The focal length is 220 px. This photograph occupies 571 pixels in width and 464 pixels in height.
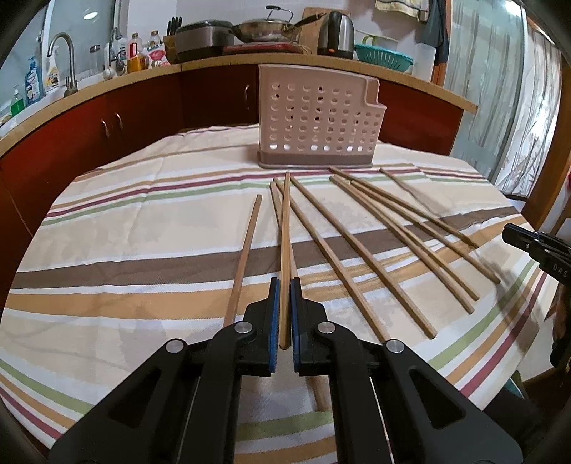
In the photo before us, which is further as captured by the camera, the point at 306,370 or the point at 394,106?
the point at 394,106

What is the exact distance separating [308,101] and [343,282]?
8.51 inches

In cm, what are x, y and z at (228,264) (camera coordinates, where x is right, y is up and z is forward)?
(-4.8, -2.8, 18.0)

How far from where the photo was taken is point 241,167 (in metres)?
0.301

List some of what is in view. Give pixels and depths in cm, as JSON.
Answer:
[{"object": "striped tablecloth", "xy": [143, 228], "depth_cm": 20.3}, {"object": "pale perforated utensil holder", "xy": [318, 121], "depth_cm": 26.3}]

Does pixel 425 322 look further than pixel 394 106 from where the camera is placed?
No

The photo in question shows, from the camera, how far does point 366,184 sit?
0.285 metres

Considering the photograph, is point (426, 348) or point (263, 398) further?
point (426, 348)

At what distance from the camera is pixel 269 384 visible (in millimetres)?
113

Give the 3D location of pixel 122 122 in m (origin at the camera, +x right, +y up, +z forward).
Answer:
(-0.543, 0.358, 0.513)

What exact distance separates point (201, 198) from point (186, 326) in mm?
153

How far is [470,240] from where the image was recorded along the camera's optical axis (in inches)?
8.46

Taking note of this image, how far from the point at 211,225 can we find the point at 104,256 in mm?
126

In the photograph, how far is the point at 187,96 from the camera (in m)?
0.747

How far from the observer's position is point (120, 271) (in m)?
0.160

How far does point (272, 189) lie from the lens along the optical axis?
0.863 feet

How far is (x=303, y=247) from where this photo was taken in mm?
200

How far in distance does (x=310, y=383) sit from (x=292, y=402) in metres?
0.017
